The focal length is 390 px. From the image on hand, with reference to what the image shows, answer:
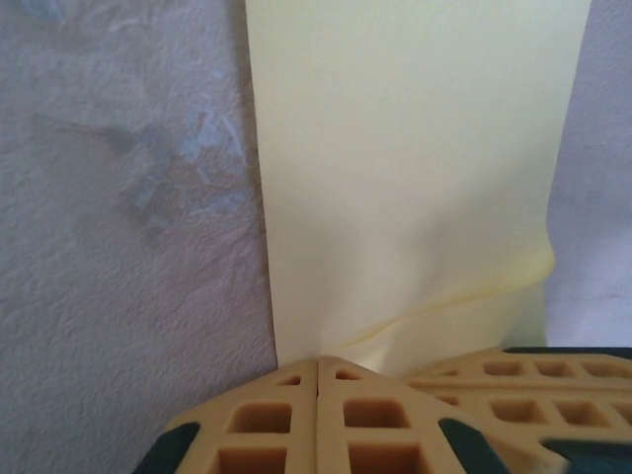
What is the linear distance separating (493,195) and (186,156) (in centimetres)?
8.1

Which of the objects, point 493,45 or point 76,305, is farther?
point 493,45

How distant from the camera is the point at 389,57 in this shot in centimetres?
7.4

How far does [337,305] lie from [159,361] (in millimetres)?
39

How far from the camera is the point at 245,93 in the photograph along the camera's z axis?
63 mm

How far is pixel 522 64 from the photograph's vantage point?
3.71 inches

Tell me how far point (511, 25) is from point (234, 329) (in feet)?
0.30

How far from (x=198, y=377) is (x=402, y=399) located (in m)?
0.04

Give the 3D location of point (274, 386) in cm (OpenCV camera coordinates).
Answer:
(-0.8, 3.0, 7.7)

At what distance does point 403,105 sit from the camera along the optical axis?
3.12 inches

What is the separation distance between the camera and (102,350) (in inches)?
2.55

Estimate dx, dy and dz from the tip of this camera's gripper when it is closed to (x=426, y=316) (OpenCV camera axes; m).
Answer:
(0.030, -0.012, 0.011)

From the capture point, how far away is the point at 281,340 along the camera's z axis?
0.276ft

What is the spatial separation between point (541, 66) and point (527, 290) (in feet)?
0.23

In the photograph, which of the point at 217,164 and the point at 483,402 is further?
the point at 483,402

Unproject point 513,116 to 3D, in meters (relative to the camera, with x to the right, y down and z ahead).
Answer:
(0.052, -0.031, 0.099)

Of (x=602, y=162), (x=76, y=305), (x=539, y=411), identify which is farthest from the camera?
(x=602, y=162)

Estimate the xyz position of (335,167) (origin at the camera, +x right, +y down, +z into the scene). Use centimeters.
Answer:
(0.5, -1.3, 7.6)

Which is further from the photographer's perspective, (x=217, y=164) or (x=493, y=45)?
(x=493, y=45)

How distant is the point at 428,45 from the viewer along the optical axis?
7.8 centimetres

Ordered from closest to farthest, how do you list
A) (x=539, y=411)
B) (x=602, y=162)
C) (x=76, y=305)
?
(x=76, y=305)
(x=539, y=411)
(x=602, y=162)

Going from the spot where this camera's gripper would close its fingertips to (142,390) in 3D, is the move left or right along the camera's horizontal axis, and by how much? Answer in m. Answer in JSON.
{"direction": "left", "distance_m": 0.032}

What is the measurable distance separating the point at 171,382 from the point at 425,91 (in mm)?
78

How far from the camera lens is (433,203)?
0.306 ft

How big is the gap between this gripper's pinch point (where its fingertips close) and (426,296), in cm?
3.6

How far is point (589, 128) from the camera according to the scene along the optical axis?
0.12 meters

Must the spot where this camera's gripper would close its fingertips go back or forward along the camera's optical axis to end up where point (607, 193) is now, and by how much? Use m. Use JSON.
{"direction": "forward", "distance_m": 0.049}
